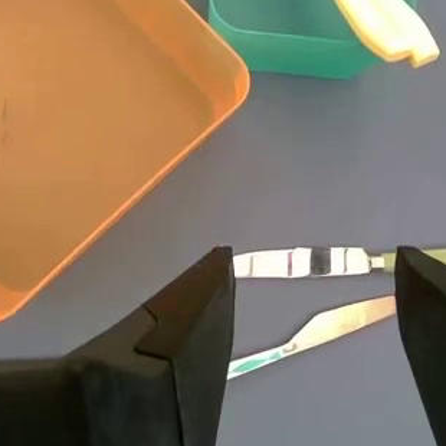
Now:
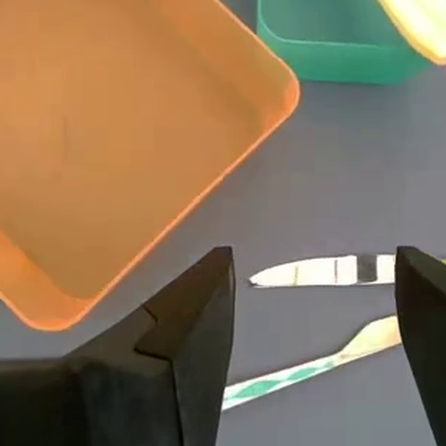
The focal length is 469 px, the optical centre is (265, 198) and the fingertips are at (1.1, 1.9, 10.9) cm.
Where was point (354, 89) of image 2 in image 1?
[305, 82]
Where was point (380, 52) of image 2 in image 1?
[331, 46]
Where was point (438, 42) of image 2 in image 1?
[387, 39]
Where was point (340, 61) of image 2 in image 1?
[291, 53]
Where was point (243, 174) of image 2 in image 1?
[192, 163]
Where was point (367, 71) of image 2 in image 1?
[318, 64]
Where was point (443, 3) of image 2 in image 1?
[394, 1]
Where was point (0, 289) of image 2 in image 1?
out of view
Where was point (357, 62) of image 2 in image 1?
[308, 55]
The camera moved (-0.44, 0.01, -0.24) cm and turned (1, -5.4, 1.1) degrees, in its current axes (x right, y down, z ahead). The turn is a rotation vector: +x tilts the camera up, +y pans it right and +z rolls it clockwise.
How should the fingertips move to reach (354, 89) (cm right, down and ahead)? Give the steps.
Same point in image 1: (305, 82)
Lens distortion: small
Corrected for the turn = (305, 82) rotated by (-1, 5.4, -1.1) degrees = (348, 88)
Disparity in x = 348 - 354 = -6 px, too small to triangulate
Estimated depth ~ 33.9 cm
Right of the camera = (x - centre x) * depth / focal length = (354 - 265) * 33.9 / 469 = 6.4 cm
Down from the camera = (y - centre y) * depth / focal length = (89 - 198) * 33.9 / 469 = -7.9 cm
From the fingertips = (right, down, depth) - fingertips = (6.4, -7.9, 33.9) - (1.1, 1.9, 10.9) = (5.3, -9.8, 23.0) cm
Would closing now pinch that exact spot? no
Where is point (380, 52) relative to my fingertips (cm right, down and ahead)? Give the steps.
Same point in image 1: (331, 46)
Lens distortion: small
Corrected for the turn = (331, 46) rotated by (-1, 5.4, -1.1) degrees = (373, 51)
Disparity in x = 373 - 380 = -7 px, too small to triangulate
Estimated depth ~ 28.5 cm
Right of the camera = (x - centre x) * depth / focal length = (380 - 265) * 28.5 / 469 = 7.0 cm
Down from the camera = (y - centre y) * depth / focal length = (52 - 198) * 28.5 / 469 = -8.9 cm
From the fingertips = (right, down, depth) - fingertips = (7.0, -8.9, 28.5) - (1.1, 1.9, 10.9) = (5.9, -10.8, 17.6) cm
Would closing now pinch that exact spot? no
